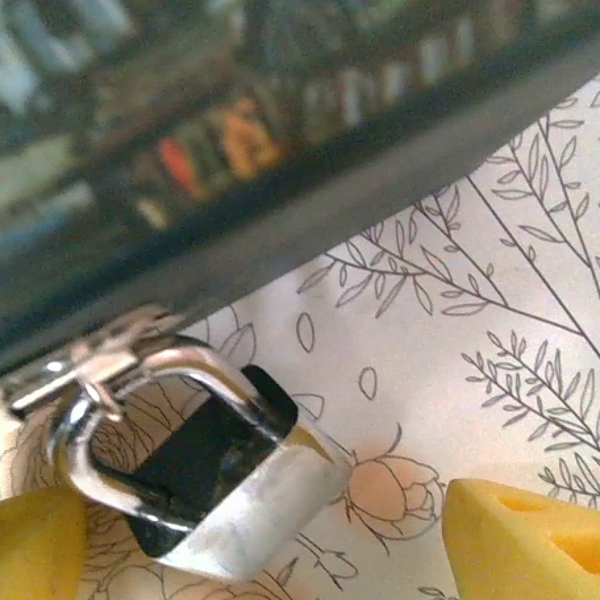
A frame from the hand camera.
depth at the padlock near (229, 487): 79 mm
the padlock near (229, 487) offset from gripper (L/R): left: 6 mm
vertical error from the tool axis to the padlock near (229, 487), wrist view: up: 14 mm
